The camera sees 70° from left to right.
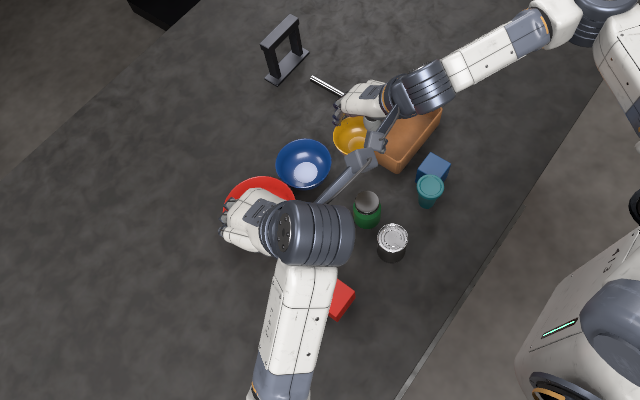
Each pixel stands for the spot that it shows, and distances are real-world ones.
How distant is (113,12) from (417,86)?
2.47m

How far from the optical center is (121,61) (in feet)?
7.79

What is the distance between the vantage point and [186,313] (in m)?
0.91

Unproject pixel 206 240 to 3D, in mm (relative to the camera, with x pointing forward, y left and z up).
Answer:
(971, 240, -86)

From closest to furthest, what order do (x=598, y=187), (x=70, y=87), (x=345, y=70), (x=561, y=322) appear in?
(x=561, y=322) < (x=345, y=70) < (x=598, y=187) < (x=70, y=87)

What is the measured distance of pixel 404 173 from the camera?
3.261 feet

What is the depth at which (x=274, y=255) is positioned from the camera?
45.9 centimetres

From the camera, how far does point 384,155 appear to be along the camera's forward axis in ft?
3.14

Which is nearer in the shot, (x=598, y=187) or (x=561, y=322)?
(x=561, y=322)

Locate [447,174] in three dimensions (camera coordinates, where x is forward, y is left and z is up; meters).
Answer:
(0.961, -0.267, 0.053)

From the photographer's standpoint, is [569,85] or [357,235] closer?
[357,235]

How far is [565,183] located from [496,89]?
1004 millimetres

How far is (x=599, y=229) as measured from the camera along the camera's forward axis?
1764mm

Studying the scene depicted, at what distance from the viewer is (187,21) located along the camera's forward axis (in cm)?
125.3

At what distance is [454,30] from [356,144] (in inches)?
20.00

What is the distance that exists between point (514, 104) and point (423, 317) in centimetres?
53.5

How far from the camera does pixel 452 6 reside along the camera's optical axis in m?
1.19

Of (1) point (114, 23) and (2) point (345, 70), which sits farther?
(1) point (114, 23)

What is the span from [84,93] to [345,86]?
5.732 ft

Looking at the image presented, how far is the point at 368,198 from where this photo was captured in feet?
2.92

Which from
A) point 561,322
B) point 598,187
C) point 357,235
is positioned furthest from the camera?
point 598,187

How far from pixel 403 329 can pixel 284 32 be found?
69.1 cm

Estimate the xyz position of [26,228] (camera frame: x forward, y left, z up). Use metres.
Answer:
(1.024, 0.656, -0.064)
